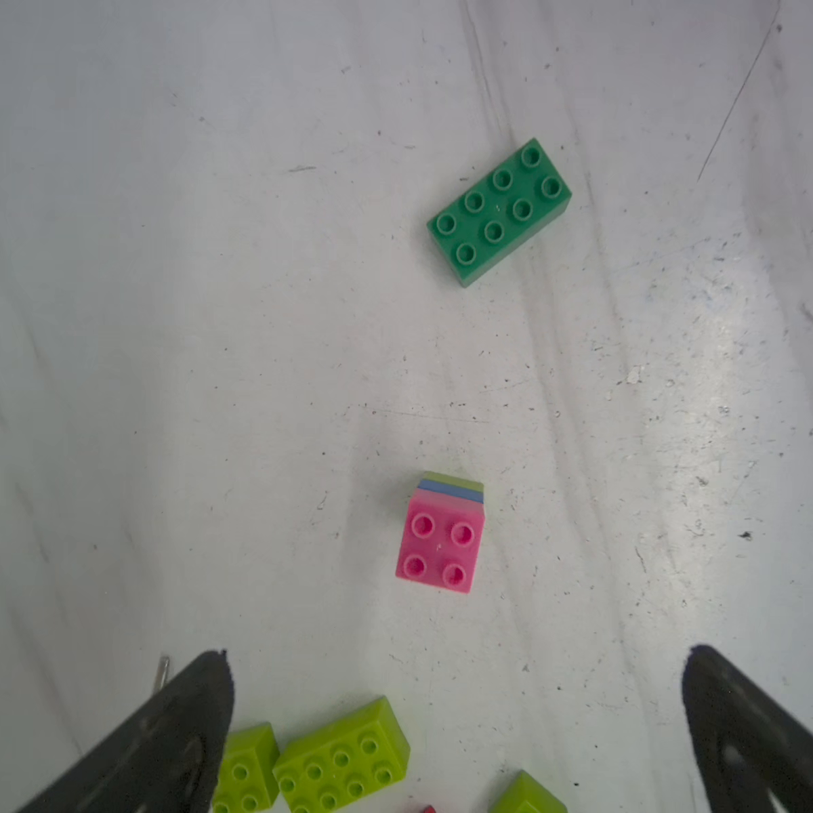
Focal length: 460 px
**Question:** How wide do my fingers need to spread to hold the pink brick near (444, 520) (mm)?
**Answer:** The pink brick near (444, 520): about 30 millimeters.

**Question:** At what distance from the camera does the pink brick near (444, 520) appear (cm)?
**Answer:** The camera is 17.8 centimeters from the pink brick near (444, 520).

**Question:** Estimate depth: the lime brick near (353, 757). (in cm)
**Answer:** I'd estimate 22.7 centimeters.

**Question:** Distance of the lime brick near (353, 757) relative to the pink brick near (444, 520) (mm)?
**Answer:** Approximately 139 millimeters.

